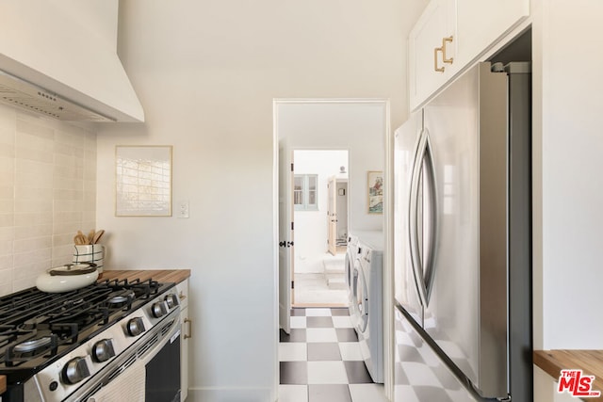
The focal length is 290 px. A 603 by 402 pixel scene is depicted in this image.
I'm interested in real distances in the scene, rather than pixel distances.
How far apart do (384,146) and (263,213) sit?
3.25 ft

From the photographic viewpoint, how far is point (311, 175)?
6605mm

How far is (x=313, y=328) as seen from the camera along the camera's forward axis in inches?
124

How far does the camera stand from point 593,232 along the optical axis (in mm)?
805

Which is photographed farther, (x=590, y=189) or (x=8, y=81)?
(x=8, y=81)

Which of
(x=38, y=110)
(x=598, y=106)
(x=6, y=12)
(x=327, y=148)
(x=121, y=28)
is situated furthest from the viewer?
(x=327, y=148)

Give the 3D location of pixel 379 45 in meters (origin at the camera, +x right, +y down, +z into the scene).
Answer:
(0.53, -1.07, 1.99)

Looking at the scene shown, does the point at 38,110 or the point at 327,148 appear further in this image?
the point at 327,148

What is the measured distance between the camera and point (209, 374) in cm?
203

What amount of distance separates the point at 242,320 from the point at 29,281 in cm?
123

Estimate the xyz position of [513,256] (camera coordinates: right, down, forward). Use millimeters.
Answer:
(621, 163, 851)

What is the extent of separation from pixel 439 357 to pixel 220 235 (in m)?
1.50

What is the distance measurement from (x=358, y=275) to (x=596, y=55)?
2.11 meters

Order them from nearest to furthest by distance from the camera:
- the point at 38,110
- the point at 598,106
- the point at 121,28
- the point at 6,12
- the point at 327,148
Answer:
the point at 598,106
the point at 6,12
the point at 38,110
the point at 121,28
the point at 327,148

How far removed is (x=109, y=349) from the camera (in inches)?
41.1

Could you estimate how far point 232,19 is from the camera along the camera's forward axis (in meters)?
1.91

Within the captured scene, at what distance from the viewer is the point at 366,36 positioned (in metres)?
1.97

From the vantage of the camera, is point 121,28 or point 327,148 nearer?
point 121,28

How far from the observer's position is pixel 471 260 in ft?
2.95

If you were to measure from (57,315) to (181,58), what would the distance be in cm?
170

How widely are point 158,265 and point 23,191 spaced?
0.87m

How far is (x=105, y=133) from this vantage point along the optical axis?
206cm

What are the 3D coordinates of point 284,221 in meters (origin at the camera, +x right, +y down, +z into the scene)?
(-0.18, 0.21, 3.00)
